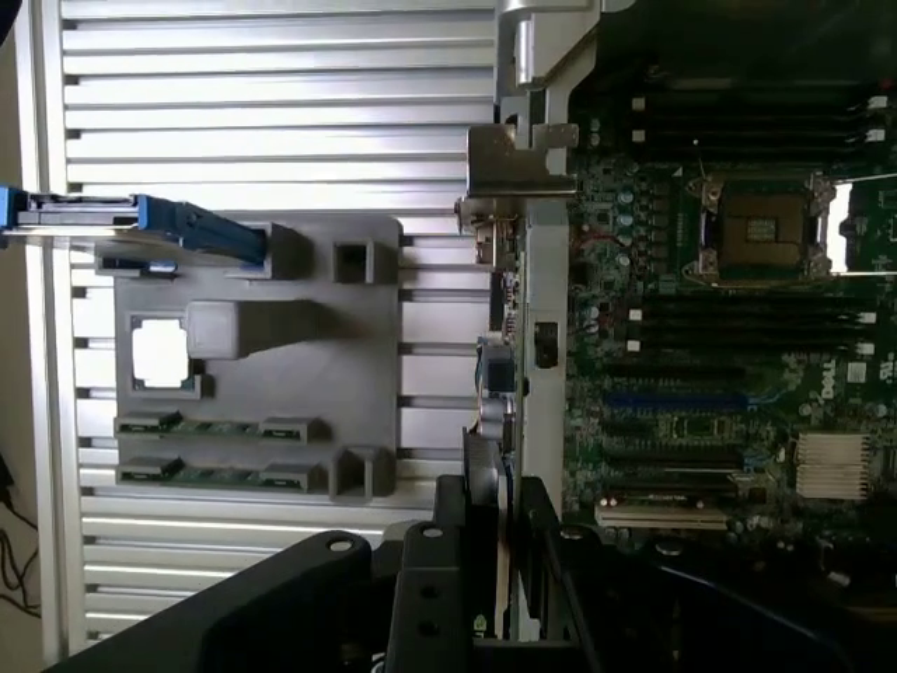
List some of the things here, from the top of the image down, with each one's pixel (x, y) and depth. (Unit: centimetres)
grey plastic block: [290, 255], 39.5 cm
grey plastic block: [353, 262], 38.2 cm
grey plastic block: [103, 265], 37.6 cm
computer motherboard: [732, 318], 36.8 cm
grey plastic block: [215, 330], 26.7 cm
grey plastic block: [163, 368], 40.2 cm
grey plastic block: [135, 421], 39.7 cm
grey plastic block: [299, 431], 39.1 cm
grey plastic block: [138, 467], 39.9 cm
grey plastic block: [366, 471], 37.5 cm
grey plastic block: [303, 477], 39.1 cm

